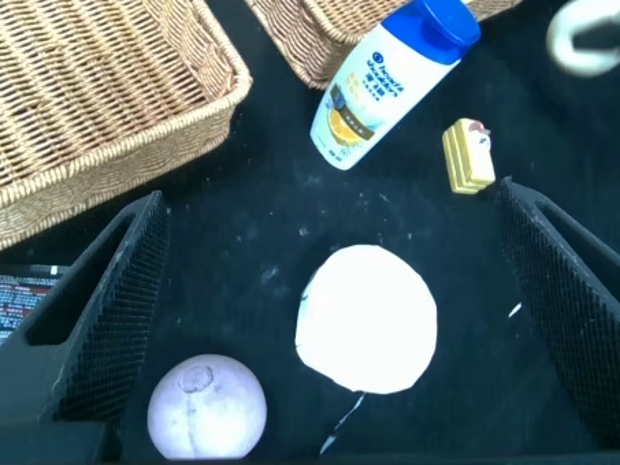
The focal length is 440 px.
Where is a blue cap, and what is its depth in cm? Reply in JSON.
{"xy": [433, 25], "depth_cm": 25.8}
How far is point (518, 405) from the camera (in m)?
0.368
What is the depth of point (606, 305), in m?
0.080
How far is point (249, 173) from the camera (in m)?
0.360
